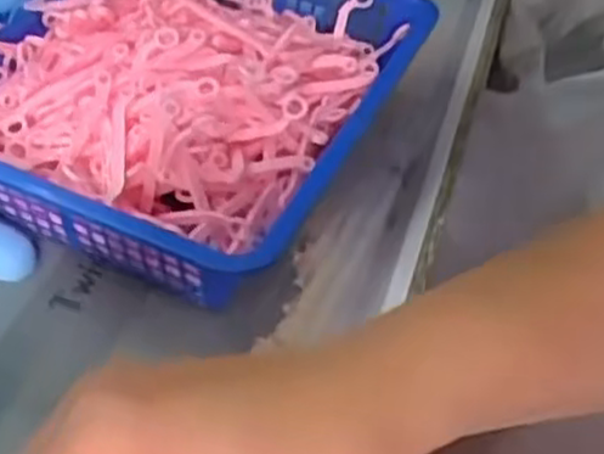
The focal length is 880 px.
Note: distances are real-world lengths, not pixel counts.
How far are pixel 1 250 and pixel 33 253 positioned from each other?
16 mm

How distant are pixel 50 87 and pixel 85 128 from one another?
0.146 feet

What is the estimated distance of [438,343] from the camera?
0.252m

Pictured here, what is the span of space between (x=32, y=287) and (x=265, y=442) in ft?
0.844

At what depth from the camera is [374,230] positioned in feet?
1.666

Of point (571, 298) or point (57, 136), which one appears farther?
point (57, 136)

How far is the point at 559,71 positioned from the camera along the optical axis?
132.7cm

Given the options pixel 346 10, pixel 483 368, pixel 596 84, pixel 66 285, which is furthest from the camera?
pixel 596 84

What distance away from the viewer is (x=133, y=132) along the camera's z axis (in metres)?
0.447

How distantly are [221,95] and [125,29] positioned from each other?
7.3 centimetres

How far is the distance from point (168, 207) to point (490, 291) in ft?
0.741

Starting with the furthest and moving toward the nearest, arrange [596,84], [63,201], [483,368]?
[596,84]
[63,201]
[483,368]

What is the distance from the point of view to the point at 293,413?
22.1cm

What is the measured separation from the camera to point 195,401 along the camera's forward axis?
0.214 metres

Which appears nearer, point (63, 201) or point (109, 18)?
point (63, 201)

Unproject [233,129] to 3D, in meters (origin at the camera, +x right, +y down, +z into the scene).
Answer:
(-0.037, -0.052, 0.475)

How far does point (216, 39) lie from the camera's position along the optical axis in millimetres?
503

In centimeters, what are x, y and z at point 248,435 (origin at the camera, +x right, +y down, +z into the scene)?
(-1.3, 5.0, 21.4)

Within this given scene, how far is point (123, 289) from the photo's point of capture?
1.458 feet

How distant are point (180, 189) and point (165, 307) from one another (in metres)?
0.060

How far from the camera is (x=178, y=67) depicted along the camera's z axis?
0.465 meters

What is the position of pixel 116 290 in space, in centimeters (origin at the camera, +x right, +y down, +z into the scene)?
(-9.5, 3.2, 44.4)
